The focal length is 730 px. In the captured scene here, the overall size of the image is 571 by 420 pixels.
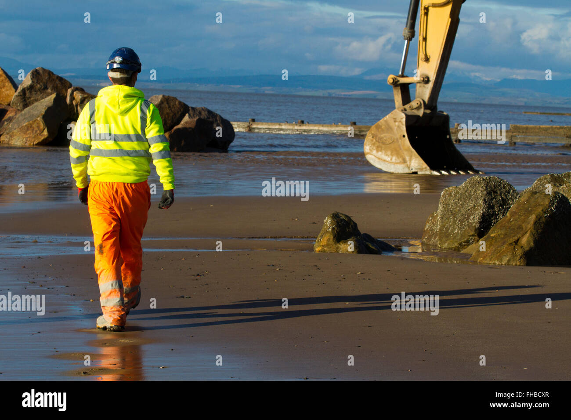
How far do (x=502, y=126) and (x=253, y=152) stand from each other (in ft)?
105

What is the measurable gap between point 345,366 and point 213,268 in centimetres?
334

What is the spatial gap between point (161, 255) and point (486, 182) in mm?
4415

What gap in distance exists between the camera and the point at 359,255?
8.48 meters

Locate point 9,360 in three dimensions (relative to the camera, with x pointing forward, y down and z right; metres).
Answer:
(4.49, 0.93, -1.70)

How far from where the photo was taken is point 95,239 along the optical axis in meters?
5.37

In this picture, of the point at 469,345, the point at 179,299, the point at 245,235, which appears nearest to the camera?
the point at 469,345

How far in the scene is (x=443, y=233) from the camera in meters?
9.74

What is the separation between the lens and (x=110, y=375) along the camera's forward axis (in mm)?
4234

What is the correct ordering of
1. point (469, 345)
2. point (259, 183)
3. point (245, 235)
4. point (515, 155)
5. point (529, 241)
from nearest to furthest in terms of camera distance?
point (469, 345), point (529, 241), point (245, 235), point (259, 183), point (515, 155)

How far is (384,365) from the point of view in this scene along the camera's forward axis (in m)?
4.52

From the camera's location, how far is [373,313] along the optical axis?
5.86 meters

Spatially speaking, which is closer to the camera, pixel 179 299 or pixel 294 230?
pixel 179 299

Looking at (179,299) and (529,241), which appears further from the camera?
(529,241)

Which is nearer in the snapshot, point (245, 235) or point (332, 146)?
point (245, 235)

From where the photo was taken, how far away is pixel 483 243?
8602mm

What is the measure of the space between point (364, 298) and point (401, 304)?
400 mm

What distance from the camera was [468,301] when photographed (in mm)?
6312

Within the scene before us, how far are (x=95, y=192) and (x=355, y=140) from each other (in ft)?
117

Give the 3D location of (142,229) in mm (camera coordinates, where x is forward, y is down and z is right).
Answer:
(5527, 148, -1089)

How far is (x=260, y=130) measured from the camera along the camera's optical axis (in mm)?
42938

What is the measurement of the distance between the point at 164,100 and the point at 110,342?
2408cm
